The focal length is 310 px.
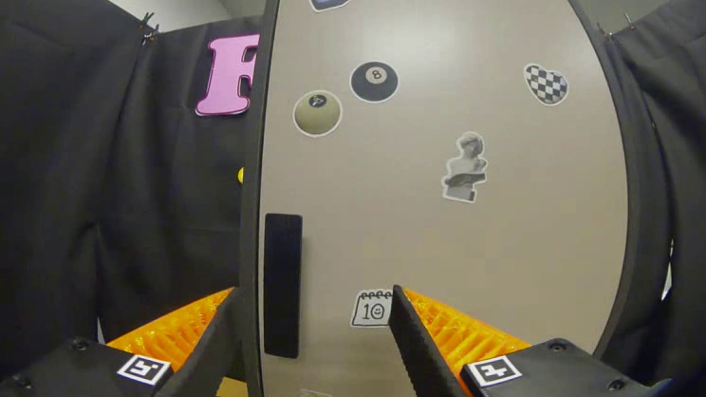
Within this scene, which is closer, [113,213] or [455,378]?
[455,378]

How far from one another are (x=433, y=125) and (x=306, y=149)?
11.7 cm

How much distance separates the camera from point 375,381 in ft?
0.815

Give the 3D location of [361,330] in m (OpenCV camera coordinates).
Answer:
(0.010, 0.136, 0.254)

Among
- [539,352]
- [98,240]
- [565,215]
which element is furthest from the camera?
[98,240]

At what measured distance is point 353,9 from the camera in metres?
0.271

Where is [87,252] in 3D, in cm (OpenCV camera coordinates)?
(-87.3, 24.2, 71.7)

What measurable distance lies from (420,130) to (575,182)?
0.515 ft

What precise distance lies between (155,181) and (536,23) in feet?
3.154

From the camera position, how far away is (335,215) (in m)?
0.264

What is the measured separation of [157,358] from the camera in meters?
0.072

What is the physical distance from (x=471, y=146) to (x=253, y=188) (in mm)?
203

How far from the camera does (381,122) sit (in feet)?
0.853

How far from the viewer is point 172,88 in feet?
2.639

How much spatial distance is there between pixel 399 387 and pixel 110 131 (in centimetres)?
117.9

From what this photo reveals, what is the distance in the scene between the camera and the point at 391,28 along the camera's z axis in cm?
26.2

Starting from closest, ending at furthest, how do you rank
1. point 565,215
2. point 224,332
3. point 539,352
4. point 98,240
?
point 539,352, point 224,332, point 565,215, point 98,240

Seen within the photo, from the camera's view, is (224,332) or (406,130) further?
(406,130)

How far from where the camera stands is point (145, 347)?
0.076 m

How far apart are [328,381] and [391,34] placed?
1.314 feet

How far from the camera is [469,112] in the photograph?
0.245m

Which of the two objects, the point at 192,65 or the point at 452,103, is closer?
the point at 452,103

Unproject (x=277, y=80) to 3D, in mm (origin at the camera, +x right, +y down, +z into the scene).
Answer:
(-76, -137, 281)
